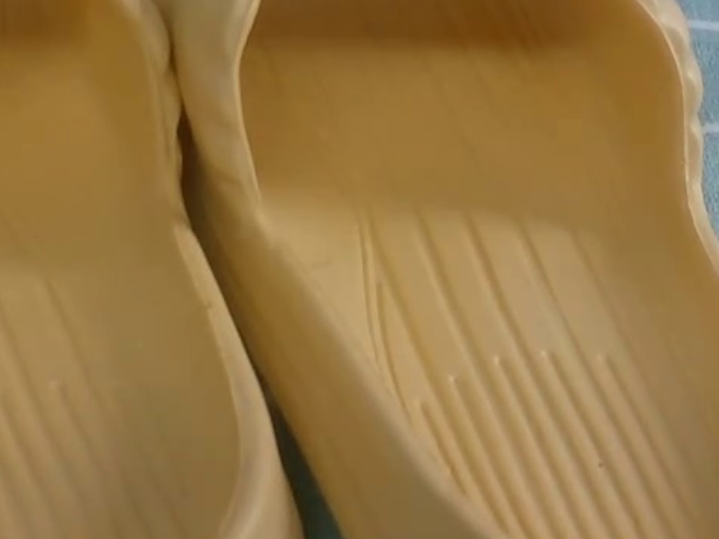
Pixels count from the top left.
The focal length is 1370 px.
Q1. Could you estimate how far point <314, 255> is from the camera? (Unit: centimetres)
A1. Somewhere near 25.6 centimetres.

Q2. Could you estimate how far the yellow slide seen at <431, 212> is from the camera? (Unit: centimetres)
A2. Somewhere near 27.0 centimetres.

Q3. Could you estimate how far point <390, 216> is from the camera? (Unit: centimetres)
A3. Somewhere near 26.8 centimetres.

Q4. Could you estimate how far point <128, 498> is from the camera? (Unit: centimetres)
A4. Somewhere near 22.0 centimetres.

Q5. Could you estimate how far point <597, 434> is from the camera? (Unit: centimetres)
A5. Somewhere near 23.4 centimetres.

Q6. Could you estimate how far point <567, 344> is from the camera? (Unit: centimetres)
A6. Somewhere near 24.9 centimetres.

